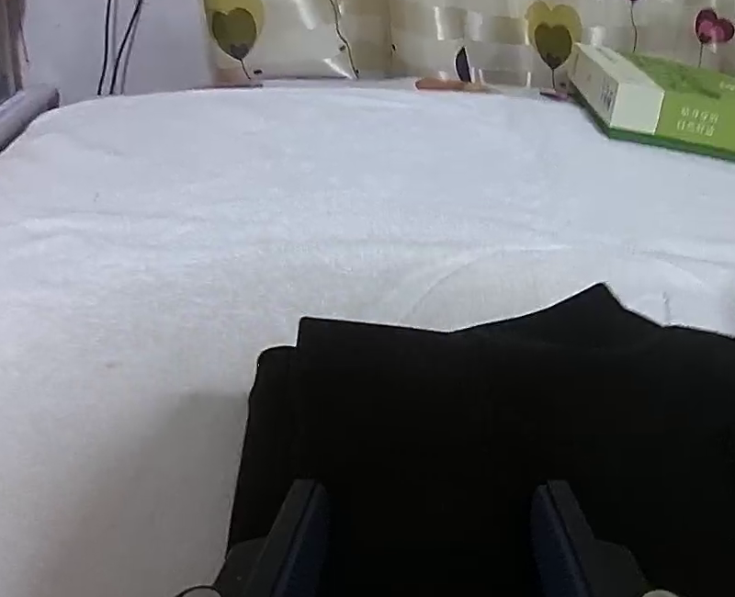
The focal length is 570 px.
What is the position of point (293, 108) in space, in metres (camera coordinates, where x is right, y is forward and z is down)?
(-0.057, 0.409, -0.143)

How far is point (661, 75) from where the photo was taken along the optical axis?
0.40m

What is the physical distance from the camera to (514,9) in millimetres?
519

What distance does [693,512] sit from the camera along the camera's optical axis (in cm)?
12.5

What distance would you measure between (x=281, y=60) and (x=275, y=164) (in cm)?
20.2

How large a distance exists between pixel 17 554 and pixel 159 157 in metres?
0.27

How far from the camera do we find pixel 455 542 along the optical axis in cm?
11.9

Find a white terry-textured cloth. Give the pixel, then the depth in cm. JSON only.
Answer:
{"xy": [269, 230], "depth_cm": 27.3}

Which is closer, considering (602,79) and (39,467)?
(39,467)

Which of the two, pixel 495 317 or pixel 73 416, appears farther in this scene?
pixel 495 317

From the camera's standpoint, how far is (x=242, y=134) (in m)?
0.37

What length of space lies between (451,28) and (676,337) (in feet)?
1.33

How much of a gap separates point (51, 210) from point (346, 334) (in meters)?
0.23

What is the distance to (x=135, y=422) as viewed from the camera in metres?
0.18

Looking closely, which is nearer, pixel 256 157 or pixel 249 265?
pixel 249 265

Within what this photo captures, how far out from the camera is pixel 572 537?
0.294 feet

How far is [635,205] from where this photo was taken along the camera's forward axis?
308 millimetres

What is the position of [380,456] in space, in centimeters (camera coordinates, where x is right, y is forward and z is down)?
(0.3, 13.6, 3.9)
